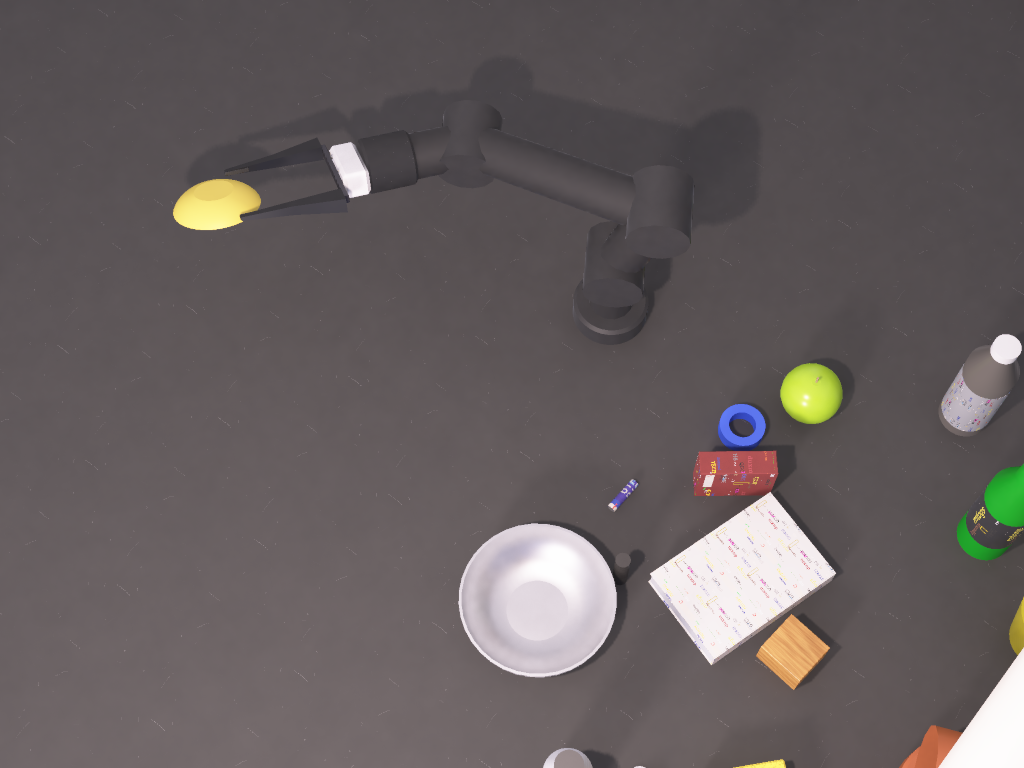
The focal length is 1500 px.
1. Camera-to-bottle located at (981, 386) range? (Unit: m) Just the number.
1.66
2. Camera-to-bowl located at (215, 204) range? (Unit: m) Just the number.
1.65
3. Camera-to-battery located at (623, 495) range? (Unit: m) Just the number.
1.74
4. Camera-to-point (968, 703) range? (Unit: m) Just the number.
1.64
